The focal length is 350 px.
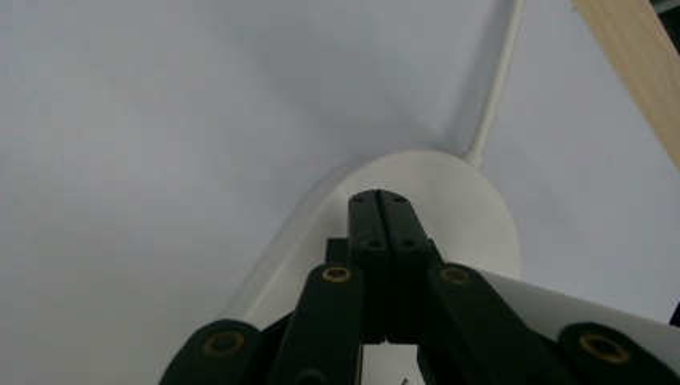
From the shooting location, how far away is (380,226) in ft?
0.279

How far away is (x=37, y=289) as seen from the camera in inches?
4.61

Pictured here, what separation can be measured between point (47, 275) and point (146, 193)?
0.041 meters

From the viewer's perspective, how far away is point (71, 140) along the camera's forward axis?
0.394 ft

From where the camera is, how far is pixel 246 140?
14.0cm

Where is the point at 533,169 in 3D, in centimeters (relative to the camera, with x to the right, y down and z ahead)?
(10.8, -1.3, 19.3)

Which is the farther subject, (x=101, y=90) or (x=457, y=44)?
(x=457, y=44)

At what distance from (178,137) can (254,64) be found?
0.041 meters

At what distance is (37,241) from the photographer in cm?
11.7

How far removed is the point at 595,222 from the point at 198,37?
9.33 inches

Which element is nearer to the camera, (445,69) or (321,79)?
(321,79)

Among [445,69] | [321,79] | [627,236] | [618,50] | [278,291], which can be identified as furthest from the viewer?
[618,50]

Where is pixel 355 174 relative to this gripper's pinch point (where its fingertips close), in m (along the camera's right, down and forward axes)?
(-0.003, -0.013, 0.020)

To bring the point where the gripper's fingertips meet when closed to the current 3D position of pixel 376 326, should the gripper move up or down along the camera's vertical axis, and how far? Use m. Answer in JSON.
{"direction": "down", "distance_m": 0.023}

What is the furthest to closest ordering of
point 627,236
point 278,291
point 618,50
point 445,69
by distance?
point 618,50
point 627,236
point 445,69
point 278,291

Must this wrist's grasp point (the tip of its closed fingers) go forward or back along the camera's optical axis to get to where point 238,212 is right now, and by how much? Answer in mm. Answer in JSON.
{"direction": "forward", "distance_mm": 27}

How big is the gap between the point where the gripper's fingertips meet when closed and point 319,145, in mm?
50

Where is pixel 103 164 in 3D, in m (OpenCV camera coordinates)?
(-0.084, -0.010, 0.124)

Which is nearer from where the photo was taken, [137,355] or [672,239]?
[137,355]

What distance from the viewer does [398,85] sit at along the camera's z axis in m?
0.163

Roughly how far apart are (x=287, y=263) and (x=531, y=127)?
15.6 cm

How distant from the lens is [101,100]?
123 millimetres

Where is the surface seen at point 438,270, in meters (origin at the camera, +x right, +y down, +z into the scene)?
(0.020, 0.016, 0.071)

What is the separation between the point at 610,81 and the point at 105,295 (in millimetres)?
286

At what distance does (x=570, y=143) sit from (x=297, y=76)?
0.163 meters

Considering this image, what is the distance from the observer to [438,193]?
14.3 centimetres

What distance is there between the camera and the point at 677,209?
0.237 m
